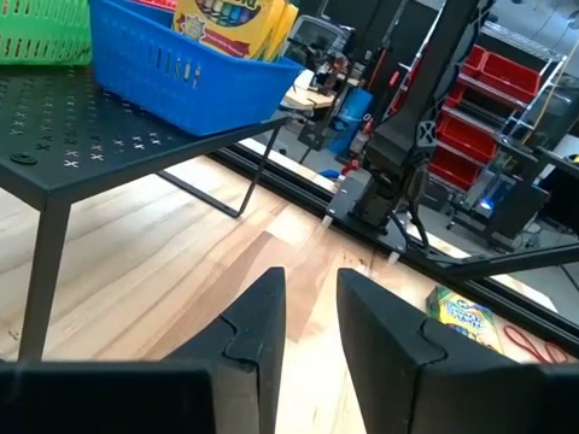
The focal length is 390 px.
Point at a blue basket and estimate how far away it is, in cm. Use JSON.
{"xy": [214, 92], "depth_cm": 23.9}
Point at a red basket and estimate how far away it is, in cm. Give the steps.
Location: (506, 76)
Endpoints: (483, 66), (537, 90)
Apparent size = sqrt((537 - 483)^2 + (90 - 66)^2) = 59 px
True size: about 51.0 cm
Depth = focal length * true size / apparent size = 390 * 51.0 / 59 = 337.1 cm
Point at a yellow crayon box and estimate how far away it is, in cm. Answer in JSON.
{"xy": [455, 311], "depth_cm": 44.9}
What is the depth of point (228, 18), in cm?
28.8
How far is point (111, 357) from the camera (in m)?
0.255
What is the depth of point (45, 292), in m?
0.183
